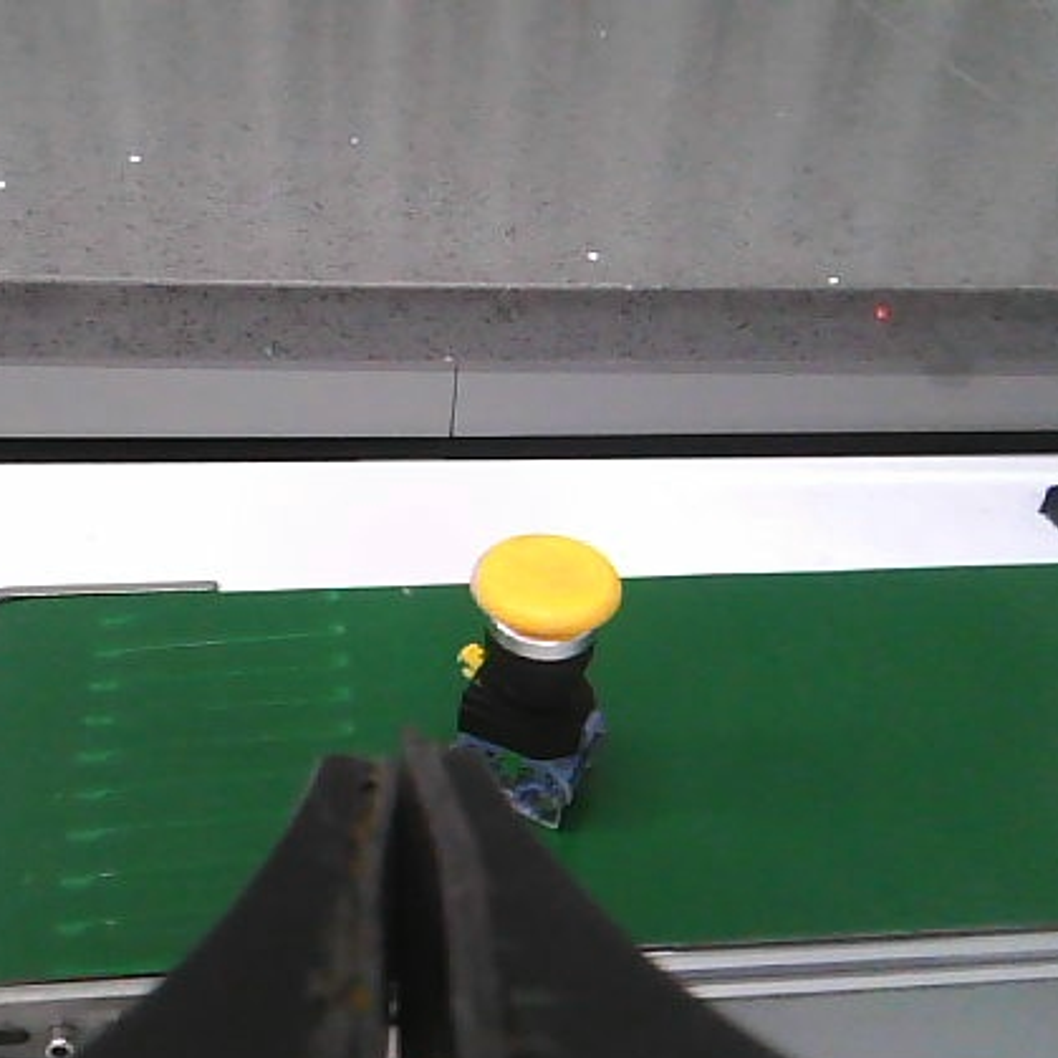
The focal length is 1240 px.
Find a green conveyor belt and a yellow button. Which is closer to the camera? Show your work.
Green conveyor belt: at (852, 756), depth ≈ 36.9 cm
Yellow button: at (549, 587), depth ≈ 31.2 cm
Compare the depths: 31.2 < 36.9
Closer: yellow button
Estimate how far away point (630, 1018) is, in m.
0.071
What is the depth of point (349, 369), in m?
0.593
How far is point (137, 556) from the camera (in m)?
0.549
